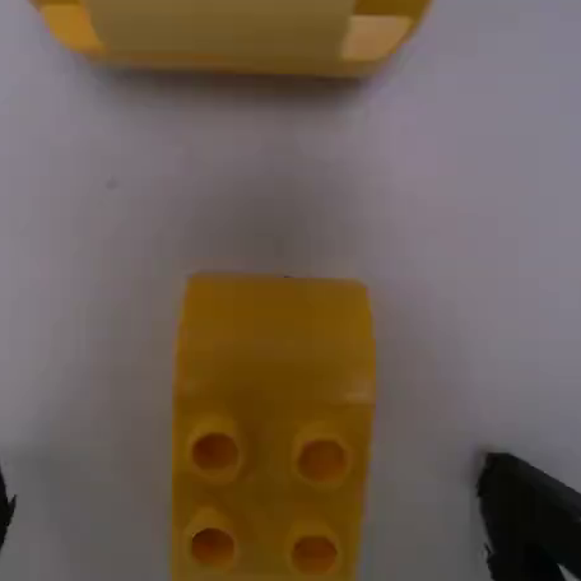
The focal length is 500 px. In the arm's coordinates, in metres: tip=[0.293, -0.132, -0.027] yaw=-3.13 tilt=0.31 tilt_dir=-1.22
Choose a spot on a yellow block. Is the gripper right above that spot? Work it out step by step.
Yellow block: at (274, 432)
Spot straight below the gripper: (246, 483)
Offset right in the picture ~ 0.006 m
Offset up in the picture ~ 0.018 m
Picture right, in the arm's axes = (cos(yaw), sin(yaw)) = (cos(-3.13), sin(-3.13)) = (-1.000, -0.012)
Picture up, in the arm's axes = (-sin(yaw), cos(yaw)) = (0.012, -1.000)
Move = offset right * picture right + offset up * picture up = 0.006 * (-1.000, -0.012) + 0.018 * (0.012, -1.000) = (-0.006, -0.018) m
Target = tip + move = (0.293, -0.132) + (-0.006, -0.018) = (0.287, -0.150) m
Distance to move = sqrt((-0.006)**2 + (-0.018)**2) = 0.019 m
Lined up (within 0.02 m)? 0.019 < 0.02, so yes
